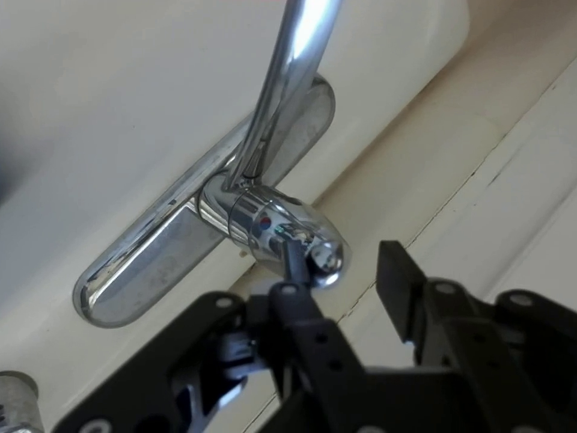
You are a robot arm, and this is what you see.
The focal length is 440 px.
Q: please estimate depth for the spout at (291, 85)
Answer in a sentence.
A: The camera is 21.8 cm from the spout at (291, 85).
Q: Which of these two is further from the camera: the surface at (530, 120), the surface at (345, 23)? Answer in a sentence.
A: The surface at (530, 120) lies farther out.
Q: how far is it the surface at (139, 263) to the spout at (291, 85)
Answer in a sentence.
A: I'd say 16.9 cm.
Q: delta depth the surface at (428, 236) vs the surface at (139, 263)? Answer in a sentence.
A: The surface at (428, 236) is farther by 5.6 cm.
